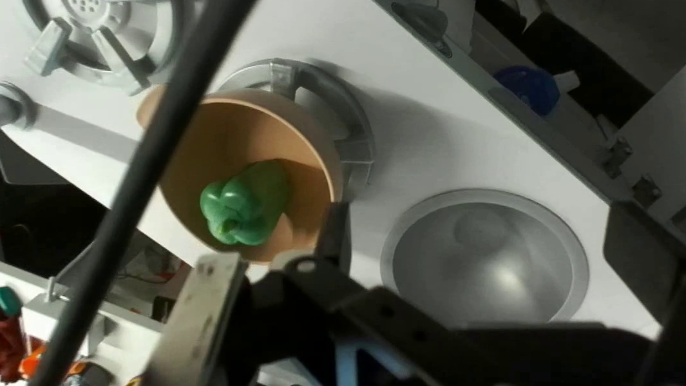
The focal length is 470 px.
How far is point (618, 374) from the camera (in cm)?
8.2
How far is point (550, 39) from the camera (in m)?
0.72
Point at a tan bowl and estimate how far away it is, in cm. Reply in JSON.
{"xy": [299, 126], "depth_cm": 26.6}
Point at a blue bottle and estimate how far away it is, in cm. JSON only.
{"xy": [528, 87], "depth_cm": 54.3}
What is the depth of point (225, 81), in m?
0.34
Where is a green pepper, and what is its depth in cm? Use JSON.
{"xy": [244, 203], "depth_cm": 28.6}
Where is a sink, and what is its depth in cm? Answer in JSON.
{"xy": [580, 265], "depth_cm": 35.3}
